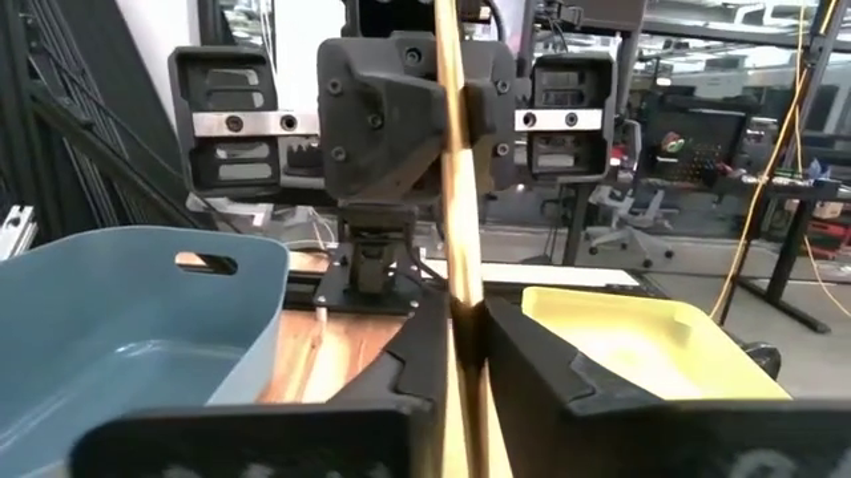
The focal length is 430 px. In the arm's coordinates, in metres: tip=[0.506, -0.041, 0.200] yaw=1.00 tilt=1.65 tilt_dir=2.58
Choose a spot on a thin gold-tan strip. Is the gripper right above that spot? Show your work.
Thin gold-tan strip: at (452, 173)
Spot straight below the gripper: (475, 311)
Offset right in the picture ≈ -0.008 m
Offset up in the picture ≈ 0.014 m
Picture right, in the arm's axes = (cos(yaw), sin(yaw)) = (cos(1.00), sin(1.00)) = (0.540, 0.841)
Picture up, in the arm's axes = (-sin(yaw), cos(yaw)) = (-0.841, 0.540)
Move = offset right × picture right + offset up × picture up = -0.008 × (0.540, 0.841) + 0.014 × (-0.841, 0.540) = (-0.016, 0.001) m
Goal = tip + move = (0.506, -0.041) + (-0.016, 0.001) = (0.490, -0.040) m
Distance to move = √((-0.016)² + 0.001²) = 0.016 m
Lined up (within 0.02 m)? 0.016 < 0.02, so yes
